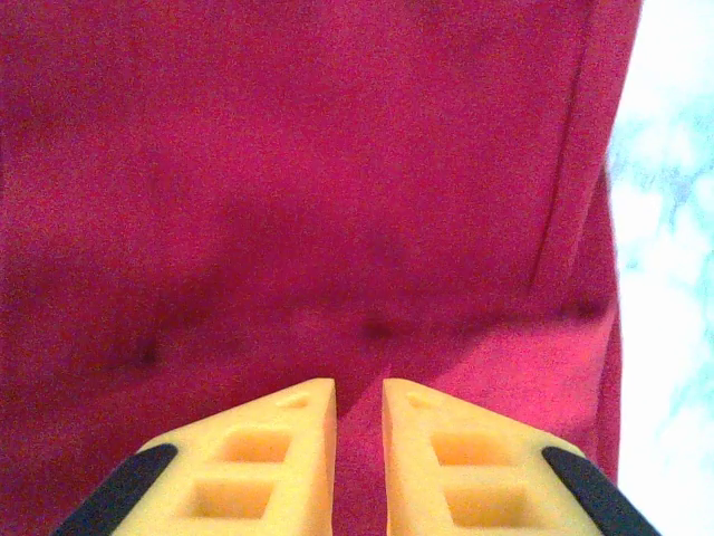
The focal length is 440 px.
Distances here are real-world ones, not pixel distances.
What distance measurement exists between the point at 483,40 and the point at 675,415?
0.16 metres

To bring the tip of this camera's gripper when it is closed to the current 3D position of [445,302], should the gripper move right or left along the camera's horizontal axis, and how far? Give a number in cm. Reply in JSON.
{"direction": "right", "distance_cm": 2.4}

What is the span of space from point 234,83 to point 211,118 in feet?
0.04

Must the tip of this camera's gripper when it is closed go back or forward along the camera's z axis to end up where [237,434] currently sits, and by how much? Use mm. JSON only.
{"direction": "back", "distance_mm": 24}

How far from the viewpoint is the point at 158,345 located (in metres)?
0.10

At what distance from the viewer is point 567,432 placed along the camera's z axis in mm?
133

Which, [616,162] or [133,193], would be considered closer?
[133,193]

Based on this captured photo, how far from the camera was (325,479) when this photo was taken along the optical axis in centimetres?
7.6

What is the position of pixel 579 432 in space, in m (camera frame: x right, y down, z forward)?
(0.070, 0.052, 0.135)

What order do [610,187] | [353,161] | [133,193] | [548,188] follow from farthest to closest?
[610,187] → [548,188] → [353,161] → [133,193]

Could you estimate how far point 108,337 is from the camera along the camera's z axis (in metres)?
0.09

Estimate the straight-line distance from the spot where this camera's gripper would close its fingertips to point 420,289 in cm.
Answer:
3.9

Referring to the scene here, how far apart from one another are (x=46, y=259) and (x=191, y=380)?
0.04 meters

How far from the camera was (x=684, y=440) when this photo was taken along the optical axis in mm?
175

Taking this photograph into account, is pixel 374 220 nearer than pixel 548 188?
Yes

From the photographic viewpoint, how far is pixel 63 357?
3.39 inches

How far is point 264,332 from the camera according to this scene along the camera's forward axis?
0.336 ft

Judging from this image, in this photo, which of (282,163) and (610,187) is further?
(610,187)

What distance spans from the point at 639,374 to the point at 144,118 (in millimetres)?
187

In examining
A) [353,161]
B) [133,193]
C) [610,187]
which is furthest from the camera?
[610,187]

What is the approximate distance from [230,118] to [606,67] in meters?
0.13

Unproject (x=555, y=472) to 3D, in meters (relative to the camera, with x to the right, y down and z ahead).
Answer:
(0.027, 0.028, 0.059)

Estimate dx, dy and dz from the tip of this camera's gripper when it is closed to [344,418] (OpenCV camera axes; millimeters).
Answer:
(-4, 8, 12)

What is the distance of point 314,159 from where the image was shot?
0.11 metres

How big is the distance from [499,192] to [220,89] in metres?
0.08

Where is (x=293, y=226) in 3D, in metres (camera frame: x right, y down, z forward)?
(-0.015, -0.010, 0.106)

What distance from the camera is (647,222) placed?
17.6 centimetres
